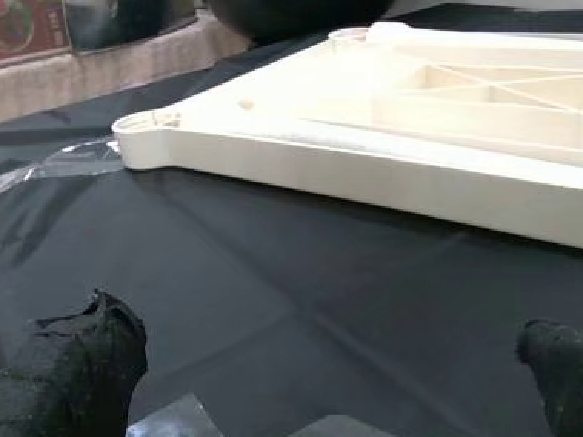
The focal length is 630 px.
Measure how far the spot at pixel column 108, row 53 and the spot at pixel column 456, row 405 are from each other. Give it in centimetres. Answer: 94.3 centimetres
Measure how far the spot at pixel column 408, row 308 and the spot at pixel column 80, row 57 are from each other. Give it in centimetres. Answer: 87.8 centimetres
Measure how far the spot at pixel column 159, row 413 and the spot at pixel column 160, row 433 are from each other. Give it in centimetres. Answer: 1.3 centimetres
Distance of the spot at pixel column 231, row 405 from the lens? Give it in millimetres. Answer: 263 millimetres
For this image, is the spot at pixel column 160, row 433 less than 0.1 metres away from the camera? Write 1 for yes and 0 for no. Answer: 0
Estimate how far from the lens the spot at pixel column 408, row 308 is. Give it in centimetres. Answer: 30.8 centimetres
